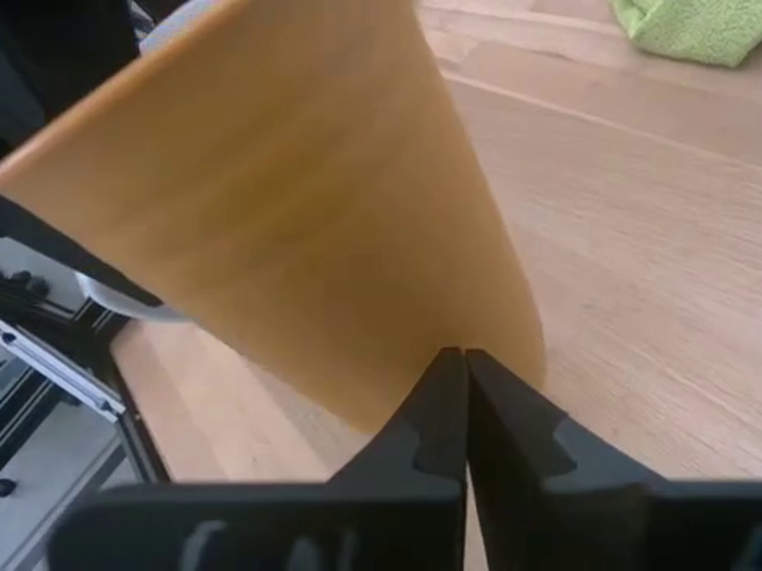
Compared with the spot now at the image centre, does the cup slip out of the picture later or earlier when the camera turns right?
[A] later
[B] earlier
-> [B]
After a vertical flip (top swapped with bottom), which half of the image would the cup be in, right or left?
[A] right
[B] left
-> [B]
